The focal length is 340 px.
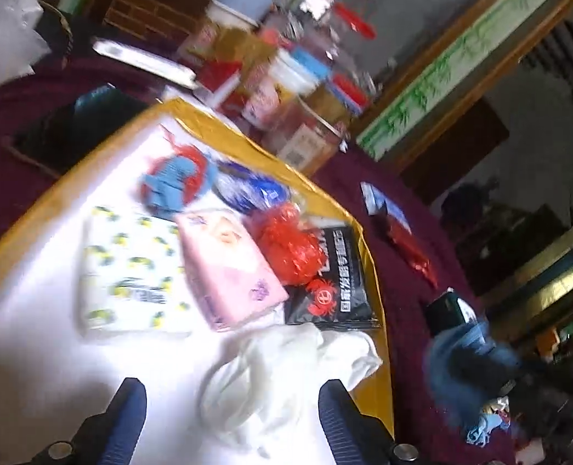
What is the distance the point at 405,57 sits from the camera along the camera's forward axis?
1.216 metres

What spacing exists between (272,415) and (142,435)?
6.8 cm

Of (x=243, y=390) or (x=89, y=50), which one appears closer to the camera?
(x=243, y=390)

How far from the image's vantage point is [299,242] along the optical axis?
23.3 centimetres

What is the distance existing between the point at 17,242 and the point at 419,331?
41.8 cm

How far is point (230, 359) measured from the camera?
0.589 feet

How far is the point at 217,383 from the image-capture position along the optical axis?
158mm

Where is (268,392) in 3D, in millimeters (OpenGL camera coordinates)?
(-7, -81, -159)

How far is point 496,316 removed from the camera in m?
2.042

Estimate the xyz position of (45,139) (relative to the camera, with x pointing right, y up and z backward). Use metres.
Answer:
(-0.162, 0.074, -0.187)

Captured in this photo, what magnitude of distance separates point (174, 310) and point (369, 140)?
4.874 ft

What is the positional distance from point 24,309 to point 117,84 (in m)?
0.265

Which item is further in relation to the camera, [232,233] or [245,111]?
[245,111]

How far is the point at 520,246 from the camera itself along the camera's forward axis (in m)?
3.025

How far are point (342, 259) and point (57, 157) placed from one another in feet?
0.715

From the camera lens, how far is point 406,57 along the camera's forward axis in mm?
1210

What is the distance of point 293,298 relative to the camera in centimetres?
23.9

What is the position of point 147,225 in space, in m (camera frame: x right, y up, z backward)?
(-0.074, 0.005, -0.173)

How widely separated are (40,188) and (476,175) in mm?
5515

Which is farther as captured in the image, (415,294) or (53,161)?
(415,294)

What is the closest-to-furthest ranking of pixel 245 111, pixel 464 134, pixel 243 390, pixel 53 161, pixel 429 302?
1. pixel 243 390
2. pixel 53 161
3. pixel 245 111
4. pixel 429 302
5. pixel 464 134

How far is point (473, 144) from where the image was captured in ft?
14.582

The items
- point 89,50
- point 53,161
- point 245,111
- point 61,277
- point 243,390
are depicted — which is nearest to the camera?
point 61,277
